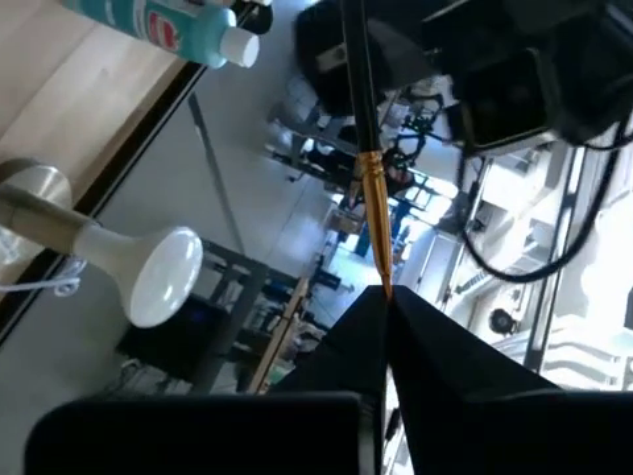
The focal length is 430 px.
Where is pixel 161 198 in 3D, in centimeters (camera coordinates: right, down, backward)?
(-82.9, -21.0, -239.8)

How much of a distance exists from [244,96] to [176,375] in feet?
5.782

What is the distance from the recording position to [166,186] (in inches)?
94.67

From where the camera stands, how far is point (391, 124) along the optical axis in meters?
3.637

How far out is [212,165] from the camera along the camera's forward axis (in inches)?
111.21

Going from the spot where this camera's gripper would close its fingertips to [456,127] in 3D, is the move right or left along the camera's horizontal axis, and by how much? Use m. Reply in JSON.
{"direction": "right", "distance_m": 0.057}

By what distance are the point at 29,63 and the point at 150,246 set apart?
0.180 metres

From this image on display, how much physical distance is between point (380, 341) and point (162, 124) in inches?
21.53

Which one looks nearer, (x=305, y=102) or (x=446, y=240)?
(x=305, y=102)

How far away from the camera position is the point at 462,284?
13.806ft

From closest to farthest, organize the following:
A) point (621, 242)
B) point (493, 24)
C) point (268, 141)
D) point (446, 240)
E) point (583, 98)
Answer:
1. point (493, 24)
2. point (583, 98)
3. point (621, 242)
4. point (268, 141)
5. point (446, 240)

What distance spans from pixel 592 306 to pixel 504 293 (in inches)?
47.47

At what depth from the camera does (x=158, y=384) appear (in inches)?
114.41

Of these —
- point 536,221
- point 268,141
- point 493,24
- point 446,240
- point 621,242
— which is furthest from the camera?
point 446,240

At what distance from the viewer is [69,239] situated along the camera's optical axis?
0.391m

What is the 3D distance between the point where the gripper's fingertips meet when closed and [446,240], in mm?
4417

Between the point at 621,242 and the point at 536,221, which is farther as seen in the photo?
the point at 536,221

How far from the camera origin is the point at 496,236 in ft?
13.910

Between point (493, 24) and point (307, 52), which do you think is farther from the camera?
point (307, 52)

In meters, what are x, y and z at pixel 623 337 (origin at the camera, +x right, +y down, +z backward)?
(1.918, 0.625, -2.515)

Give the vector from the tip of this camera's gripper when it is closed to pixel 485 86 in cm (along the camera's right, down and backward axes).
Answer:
(6.9, -9.8, -11.1)

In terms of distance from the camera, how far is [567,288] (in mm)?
3177

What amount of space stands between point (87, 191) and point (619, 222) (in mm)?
3510

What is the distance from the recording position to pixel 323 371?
6.4 cm

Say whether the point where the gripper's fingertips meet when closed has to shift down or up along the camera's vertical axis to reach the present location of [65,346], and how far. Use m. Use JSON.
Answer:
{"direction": "down", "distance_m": 0.492}

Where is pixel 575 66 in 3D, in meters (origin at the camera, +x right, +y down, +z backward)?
(0.142, -0.093, -0.221)

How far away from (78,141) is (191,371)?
7.538 feet
